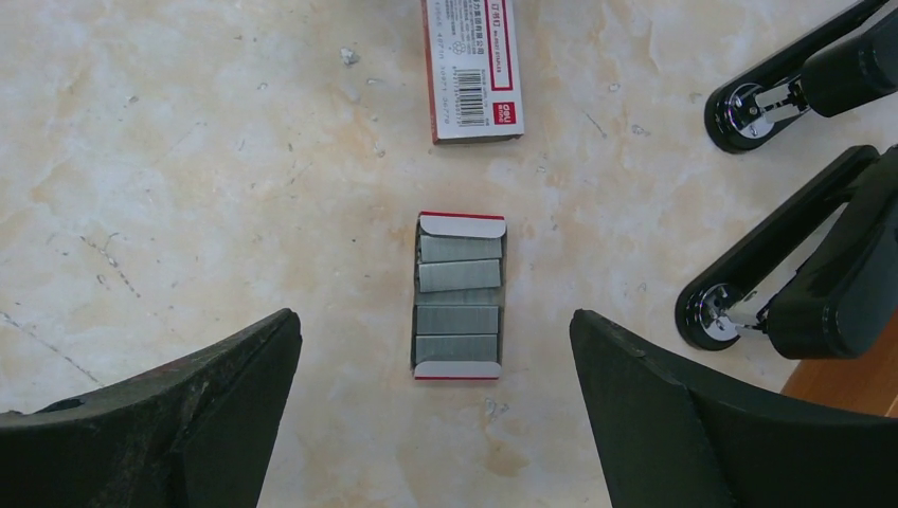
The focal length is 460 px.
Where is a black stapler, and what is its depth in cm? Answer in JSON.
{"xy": [830, 73], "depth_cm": 18.2}
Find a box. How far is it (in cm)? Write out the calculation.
Location: (469, 25)
Edges: (428, 73), (518, 66)
Size in pixels = √((518 − 428)² + (73 − 66)²) = 90 px
True size ≈ 4.0 cm
Distance from the camera = focal length × true size / size in pixels = 460 × 4.0 / 90 = 20.4 cm
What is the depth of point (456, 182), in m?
0.211
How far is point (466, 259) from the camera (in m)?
0.201
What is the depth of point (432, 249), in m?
0.198
